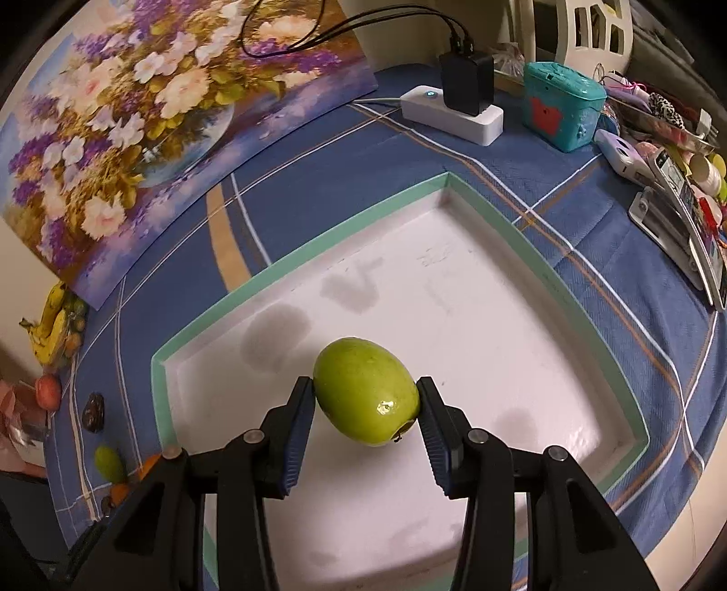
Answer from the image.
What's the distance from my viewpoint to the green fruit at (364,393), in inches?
3.9 inches

